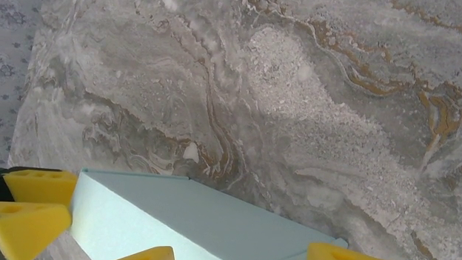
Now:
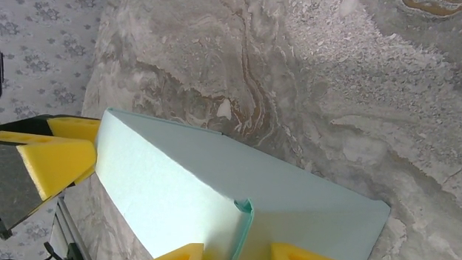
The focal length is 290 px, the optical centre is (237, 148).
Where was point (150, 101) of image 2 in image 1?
[105, 135]
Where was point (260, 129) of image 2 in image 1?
[229, 173]
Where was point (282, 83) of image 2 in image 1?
[248, 133]
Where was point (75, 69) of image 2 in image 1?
[2, 90]
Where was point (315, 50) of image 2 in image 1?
[278, 107]
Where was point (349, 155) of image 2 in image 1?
[313, 201]
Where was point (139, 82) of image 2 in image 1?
[90, 114]
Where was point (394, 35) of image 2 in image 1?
[344, 104]
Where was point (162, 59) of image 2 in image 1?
[117, 94]
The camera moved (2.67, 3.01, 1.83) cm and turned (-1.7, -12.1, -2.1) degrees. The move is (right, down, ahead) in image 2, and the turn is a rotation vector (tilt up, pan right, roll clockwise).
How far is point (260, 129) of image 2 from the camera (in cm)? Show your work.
Same point in image 1: (229, 173)
Lens distortion: small
With the camera's turn undone = (229, 173) rotated by (1.7, 12.1, 2.1) degrees = (290, 165)
Disparity in y = 165 − 129 = 36 px
Pixels from centre = 165 − 148 = 17 px
Depth = (focal length × move down − pixels from centre × move ahead) / disparity = (290 × 3.01 − 17 × 1.83) / 36 = (872.9 − 31.11) / 36 = 841.79 / 36 = 23.4 cm
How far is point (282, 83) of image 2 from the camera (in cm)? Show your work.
Same point in image 1: (248, 133)
Lens distortion: small
With the camera's turn undone = (248, 133) rotated by (1.7, 12.1, 2.1) degrees = (312, 125)
Disparity in y = 125 − 83 = 42 px
Pixels from centre = 125 − 148 = -23 px
Depth = (focal length × move down − pixels from centre × move ahead) / disparity = (290 × 3.01 − (-23) × 1.83) / 42 = (872.9 − (-42.09)) / 42 = 914.99 / 42 = 21.8 cm
